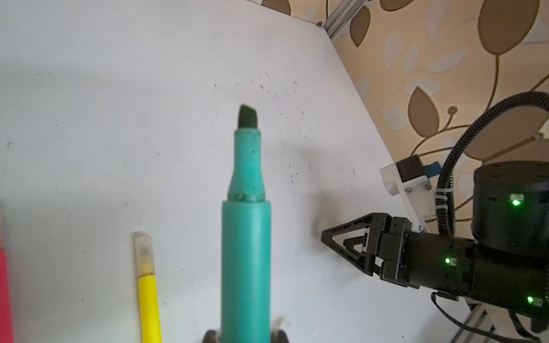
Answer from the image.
- point (x=461, y=18) depth estimate (centimetres): 61.0
- point (x=461, y=18)–point (x=341, y=323) distance (centimetres): 61.1
- more distant: point (x=254, y=22) or point (x=197, y=270): point (x=254, y=22)
- camera depth of point (x=223, y=16) (centimetres): 49.9
